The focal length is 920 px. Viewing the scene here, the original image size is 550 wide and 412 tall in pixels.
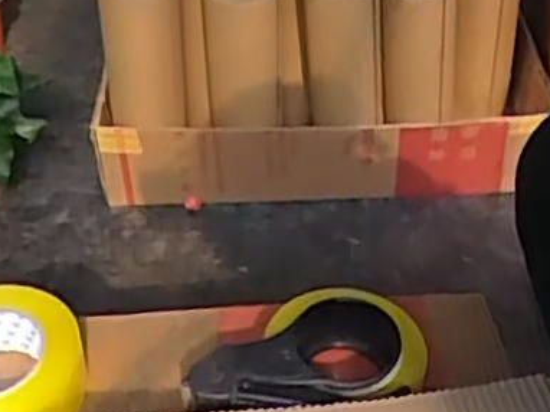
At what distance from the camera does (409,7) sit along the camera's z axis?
1065 mm

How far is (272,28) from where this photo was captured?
3.661 feet

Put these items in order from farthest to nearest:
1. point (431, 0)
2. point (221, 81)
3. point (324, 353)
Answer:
point (221, 81) > point (431, 0) > point (324, 353)

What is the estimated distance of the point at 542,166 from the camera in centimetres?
66.1

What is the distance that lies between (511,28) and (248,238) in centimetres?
46.2

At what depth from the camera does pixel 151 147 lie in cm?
124.5

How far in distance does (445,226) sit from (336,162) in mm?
170

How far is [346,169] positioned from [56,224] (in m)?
0.408

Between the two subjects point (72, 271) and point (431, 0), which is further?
point (72, 271)

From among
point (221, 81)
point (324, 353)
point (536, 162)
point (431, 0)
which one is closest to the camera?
point (536, 162)

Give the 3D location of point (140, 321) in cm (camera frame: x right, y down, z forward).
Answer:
(-11.0, 9.4, 76.1)

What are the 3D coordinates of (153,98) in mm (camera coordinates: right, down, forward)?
(-177, -157, 1350)

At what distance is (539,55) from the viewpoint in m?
1.216

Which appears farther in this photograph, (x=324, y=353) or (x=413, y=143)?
(x=413, y=143)

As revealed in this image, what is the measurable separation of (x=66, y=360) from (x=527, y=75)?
815 millimetres

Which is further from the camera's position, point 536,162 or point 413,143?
point 413,143

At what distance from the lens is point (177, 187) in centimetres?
129.7

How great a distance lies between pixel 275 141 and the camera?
1210 millimetres

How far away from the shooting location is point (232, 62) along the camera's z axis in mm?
1136

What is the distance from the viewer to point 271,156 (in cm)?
122.7

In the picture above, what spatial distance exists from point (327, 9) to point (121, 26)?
27.1 cm

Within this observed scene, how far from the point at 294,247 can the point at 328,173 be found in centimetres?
11.0

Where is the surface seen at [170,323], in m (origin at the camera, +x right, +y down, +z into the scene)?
(-0.085, 0.096, 0.762)
